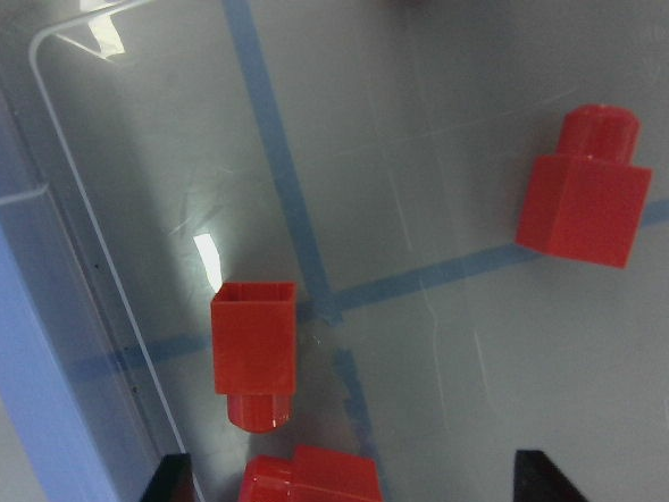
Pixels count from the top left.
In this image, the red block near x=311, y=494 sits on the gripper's left.
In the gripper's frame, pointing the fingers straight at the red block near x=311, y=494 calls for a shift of 1.2 cm left and 3.6 cm down.
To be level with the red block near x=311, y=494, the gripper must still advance 4.7 cm.
